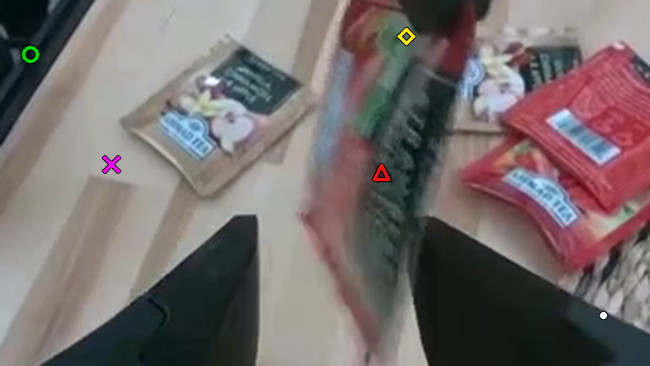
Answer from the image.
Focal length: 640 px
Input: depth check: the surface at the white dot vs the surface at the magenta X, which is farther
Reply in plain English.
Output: That's the surface at the magenta X.
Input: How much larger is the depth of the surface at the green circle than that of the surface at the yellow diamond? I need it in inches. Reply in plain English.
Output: The surface at the green circle sits 9 inches further back.
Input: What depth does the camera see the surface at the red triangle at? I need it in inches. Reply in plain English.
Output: Its depth is about 4 inches.
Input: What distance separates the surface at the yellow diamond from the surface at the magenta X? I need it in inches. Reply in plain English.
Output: My estimate is 9 inches.
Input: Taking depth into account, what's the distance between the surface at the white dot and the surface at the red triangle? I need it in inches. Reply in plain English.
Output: approx 2 inches
